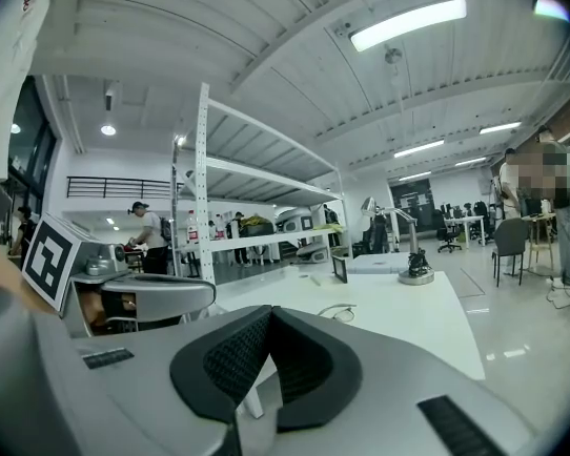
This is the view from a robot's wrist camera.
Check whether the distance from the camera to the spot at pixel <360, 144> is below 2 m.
No
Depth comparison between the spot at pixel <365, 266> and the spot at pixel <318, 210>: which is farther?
The spot at pixel <318, 210>
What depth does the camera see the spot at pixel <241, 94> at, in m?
About 1.45 m
